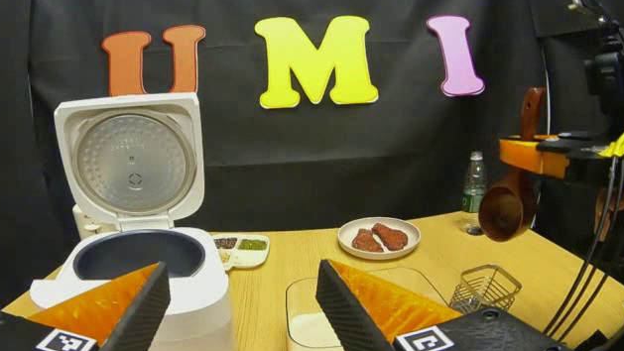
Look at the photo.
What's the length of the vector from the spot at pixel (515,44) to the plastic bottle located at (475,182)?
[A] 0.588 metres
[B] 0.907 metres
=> A
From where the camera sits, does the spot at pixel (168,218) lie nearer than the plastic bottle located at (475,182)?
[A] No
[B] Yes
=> B
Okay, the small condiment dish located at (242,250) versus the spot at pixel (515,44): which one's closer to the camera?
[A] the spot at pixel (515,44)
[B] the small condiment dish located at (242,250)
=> B
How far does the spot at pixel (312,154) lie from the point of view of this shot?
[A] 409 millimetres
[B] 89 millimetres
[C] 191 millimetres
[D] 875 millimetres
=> D
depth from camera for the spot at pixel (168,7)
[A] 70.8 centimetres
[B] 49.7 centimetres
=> A
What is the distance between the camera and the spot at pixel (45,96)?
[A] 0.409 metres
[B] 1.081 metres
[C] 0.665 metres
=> C
